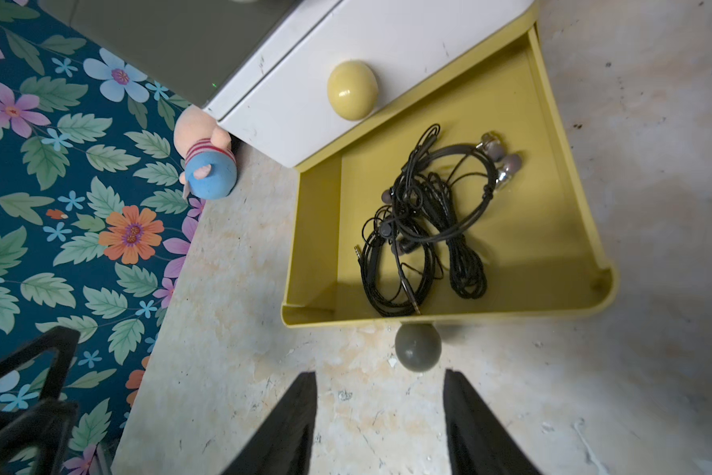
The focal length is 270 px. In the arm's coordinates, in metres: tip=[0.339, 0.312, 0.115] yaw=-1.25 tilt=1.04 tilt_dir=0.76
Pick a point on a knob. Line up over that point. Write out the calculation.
Knob: at (417, 346)
Where the gripper would land: (468, 379)
Gap right in the picture ≈ -0.014 m
Gap up in the picture ≈ 0.016 m
Picture right, in the arm's axes = (cos(yaw), sin(yaw)) = (cos(-1.25), sin(-1.25)) = (0.315, -0.949)
Picture up, in the arm's axes = (-sin(yaw), cos(yaw)) = (0.949, 0.315)
Move = gap right · picture right + gap up · picture up = -0.014 · (0.315, -0.949) + 0.016 · (0.949, 0.315) = (0.011, 0.018) m
Target = tip + move = (0.339, 0.312) + (0.011, 0.018) = (0.350, 0.330) m
Length of the move = √(0.011² + 0.018²) = 0.021 m
Lined up before the move (within 0.02 m)? 0.021 ≥ 0.02, so no
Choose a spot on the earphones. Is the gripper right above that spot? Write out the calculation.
Earphones: at (424, 224)
Where the gripper would land: (468, 379)
Gap right in the picture ≈ -0.018 m
Gap up in the picture ≈ 0.104 m
Picture right, in the arm's axes = (cos(yaw), sin(yaw)) = (cos(-1.25), sin(-1.25)) = (0.315, -0.949)
Picture up, in the arm's axes = (-sin(yaw), cos(yaw)) = (0.949, 0.315)
Move = gap right · picture right + gap up · picture up = -0.018 · (0.315, -0.949) + 0.104 · (0.949, 0.315) = (0.093, 0.050) m
Target = tip + move = (0.339, 0.312) + (0.093, 0.050) = (0.432, 0.362) m
Length of the move = √(0.093² + 0.050²) = 0.106 m
Lined up (within 0.02 m)? 0.106 ≥ 0.02, so no
